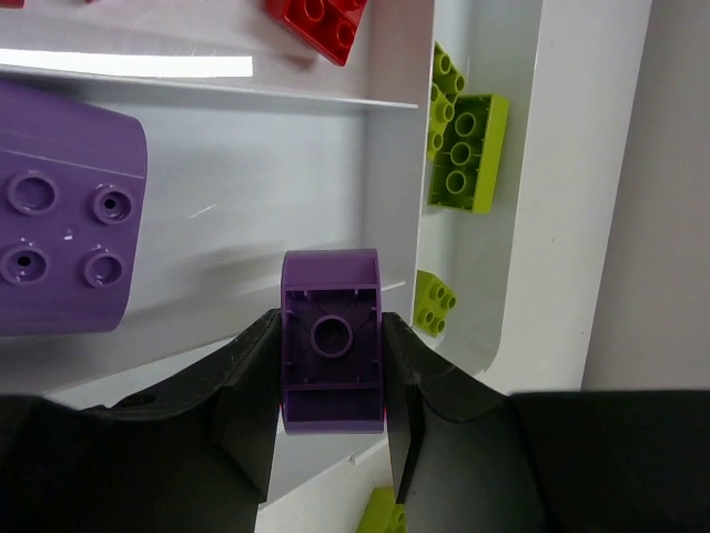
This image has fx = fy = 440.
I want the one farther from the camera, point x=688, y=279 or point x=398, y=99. Point x=688, y=279.
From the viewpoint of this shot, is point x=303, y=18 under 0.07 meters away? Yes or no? No.
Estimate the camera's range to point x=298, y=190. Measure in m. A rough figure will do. 0.19 meters.
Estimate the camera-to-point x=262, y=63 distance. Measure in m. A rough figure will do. 0.16 meters.
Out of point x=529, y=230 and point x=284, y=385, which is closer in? Point x=284, y=385.
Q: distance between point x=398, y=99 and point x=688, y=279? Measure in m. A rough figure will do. 0.54 meters.
